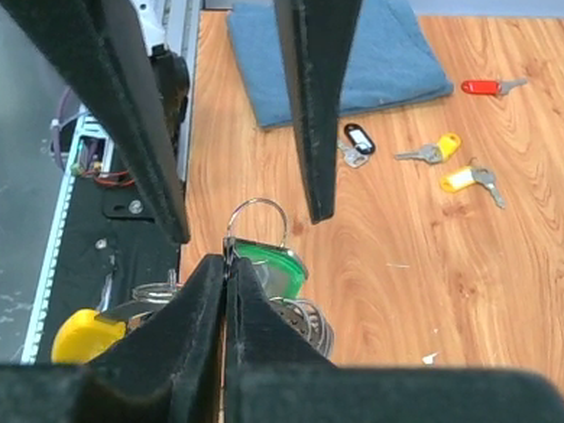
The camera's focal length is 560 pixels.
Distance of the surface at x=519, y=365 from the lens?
about 0.511 meters
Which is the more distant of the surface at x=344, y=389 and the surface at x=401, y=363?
the surface at x=401, y=363
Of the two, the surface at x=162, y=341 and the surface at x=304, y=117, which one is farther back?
the surface at x=304, y=117
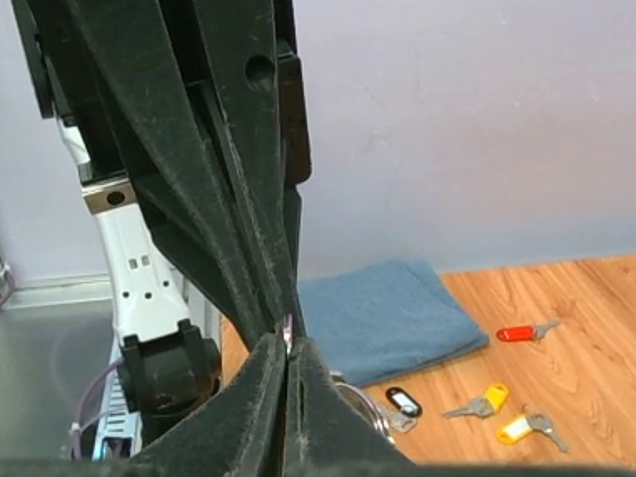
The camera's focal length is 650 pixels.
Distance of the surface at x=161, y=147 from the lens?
about 0.165 meters
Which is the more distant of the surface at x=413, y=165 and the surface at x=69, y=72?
the surface at x=413, y=165
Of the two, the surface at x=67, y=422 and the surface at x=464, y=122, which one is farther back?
the surface at x=464, y=122
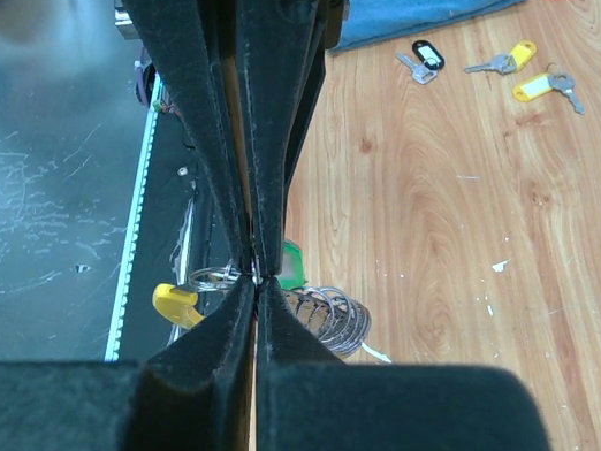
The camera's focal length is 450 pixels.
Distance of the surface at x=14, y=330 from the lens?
about 0.415 meters
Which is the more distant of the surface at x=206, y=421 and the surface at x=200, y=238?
the surface at x=200, y=238
